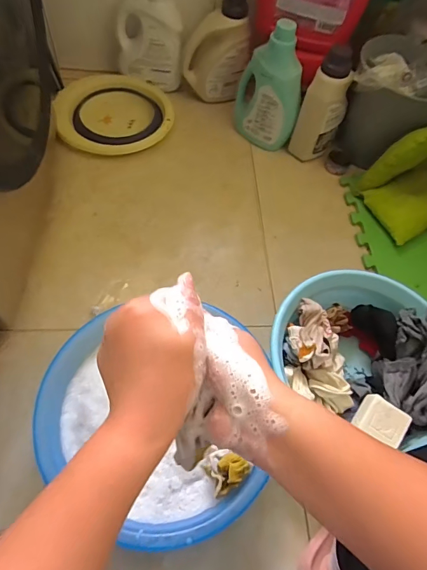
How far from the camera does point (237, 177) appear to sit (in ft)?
3.31

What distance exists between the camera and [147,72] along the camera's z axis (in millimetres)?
1115

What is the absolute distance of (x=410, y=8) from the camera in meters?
1.01

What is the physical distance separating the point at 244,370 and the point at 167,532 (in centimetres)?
38.6

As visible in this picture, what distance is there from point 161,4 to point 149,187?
1.509 ft

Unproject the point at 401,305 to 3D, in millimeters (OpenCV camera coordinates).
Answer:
(358, 38, 735)

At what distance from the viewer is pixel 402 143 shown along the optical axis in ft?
2.96

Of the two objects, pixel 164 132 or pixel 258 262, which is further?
pixel 164 132

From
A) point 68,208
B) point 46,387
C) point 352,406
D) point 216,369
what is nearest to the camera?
point 216,369

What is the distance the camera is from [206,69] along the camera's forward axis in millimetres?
1081

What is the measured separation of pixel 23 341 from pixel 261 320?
0.46 metres

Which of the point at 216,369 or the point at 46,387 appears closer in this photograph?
the point at 216,369

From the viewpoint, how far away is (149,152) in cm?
102.1

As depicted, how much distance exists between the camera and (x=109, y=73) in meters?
1.08

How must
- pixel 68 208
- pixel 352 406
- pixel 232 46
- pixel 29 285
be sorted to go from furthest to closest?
pixel 232 46 → pixel 68 208 → pixel 29 285 → pixel 352 406

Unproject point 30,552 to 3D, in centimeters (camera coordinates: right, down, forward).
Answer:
(-9.2, 13.4, 19.4)

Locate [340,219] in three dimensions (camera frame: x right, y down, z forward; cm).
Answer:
(32.3, -16.6, 98.4)

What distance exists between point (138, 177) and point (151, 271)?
283 mm

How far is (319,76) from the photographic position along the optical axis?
2.975ft

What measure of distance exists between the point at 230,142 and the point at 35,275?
62.0cm

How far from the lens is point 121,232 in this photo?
86.7 centimetres

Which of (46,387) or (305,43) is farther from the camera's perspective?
(305,43)

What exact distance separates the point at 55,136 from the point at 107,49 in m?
0.34
